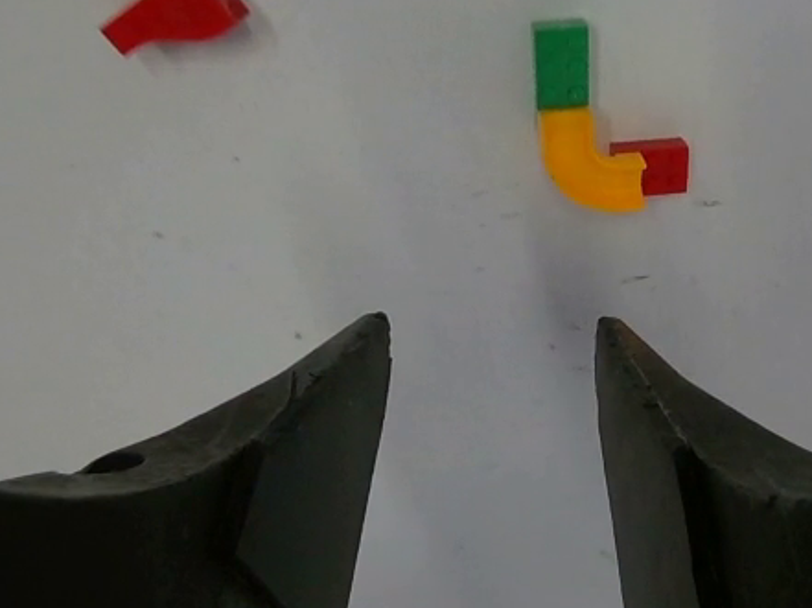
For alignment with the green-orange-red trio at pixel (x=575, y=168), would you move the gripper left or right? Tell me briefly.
With the gripper as reference, the green-orange-red trio at pixel (x=575, y=168) sits to the right.
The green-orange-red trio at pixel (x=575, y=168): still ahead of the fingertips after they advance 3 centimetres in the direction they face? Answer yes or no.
yes
